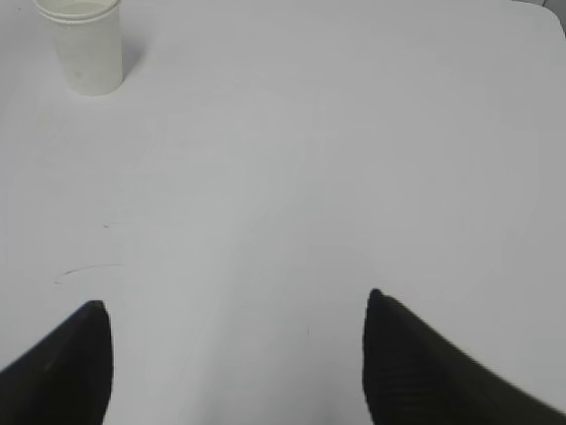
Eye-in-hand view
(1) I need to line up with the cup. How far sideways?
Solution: Left: 121 mm
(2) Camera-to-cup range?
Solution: Roughly 415 mm
